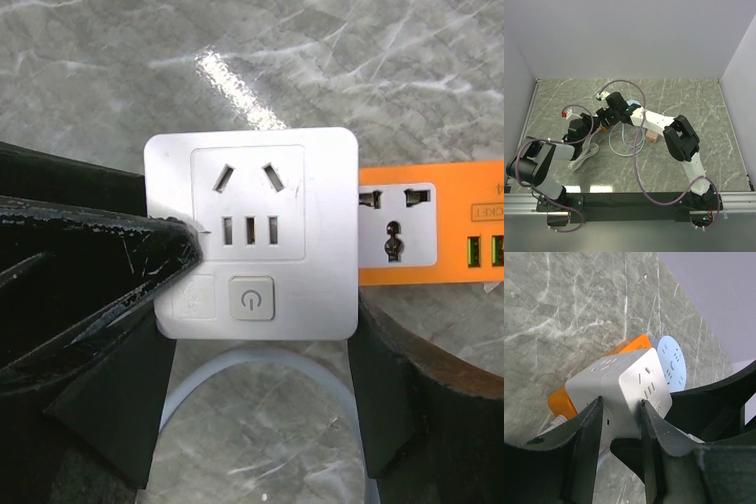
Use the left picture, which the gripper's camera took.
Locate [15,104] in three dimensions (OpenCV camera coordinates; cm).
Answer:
(-12.3, -7.7, 22.0)

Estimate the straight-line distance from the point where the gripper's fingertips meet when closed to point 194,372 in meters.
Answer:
0.086

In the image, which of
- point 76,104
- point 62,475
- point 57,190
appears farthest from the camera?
point 76,104

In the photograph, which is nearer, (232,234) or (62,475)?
(62,475)

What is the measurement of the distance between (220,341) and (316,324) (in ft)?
0.354

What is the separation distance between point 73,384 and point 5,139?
0.193 meters

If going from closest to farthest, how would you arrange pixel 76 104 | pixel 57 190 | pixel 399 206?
pixel 57 190 → pixel 399 206 → pixel 76 104

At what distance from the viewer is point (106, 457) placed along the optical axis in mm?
92

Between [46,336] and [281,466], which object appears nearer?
[46,336]

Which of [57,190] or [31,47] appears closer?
[57,190]

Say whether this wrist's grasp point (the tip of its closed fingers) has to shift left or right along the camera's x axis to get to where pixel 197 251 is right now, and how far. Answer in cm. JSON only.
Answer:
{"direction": "left", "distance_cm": 1.8}

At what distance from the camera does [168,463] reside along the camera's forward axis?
0.737ft

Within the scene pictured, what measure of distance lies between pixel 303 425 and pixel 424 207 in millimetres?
126

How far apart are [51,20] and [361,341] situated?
0.715 feet

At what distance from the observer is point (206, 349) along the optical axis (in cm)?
21.5

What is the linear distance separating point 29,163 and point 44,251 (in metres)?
0.038

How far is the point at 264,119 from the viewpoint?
200 millimetres

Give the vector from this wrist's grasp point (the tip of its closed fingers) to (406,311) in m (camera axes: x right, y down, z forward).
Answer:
(0.072, 0.011, 0.048)

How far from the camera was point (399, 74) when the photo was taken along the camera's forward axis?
18.8cm

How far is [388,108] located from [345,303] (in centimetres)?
12.0

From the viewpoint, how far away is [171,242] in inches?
4.31

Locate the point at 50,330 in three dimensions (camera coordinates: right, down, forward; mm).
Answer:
(-49, 19, 102)

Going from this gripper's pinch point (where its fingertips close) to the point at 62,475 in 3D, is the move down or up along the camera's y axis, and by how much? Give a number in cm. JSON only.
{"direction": "down", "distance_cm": 2.3}

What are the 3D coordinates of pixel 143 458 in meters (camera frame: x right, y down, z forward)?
(-0.030, 0.057, 0.115)

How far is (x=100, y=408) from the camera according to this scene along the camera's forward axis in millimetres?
89

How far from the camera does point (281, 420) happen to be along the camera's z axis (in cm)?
21.2

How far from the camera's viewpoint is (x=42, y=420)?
0.068m
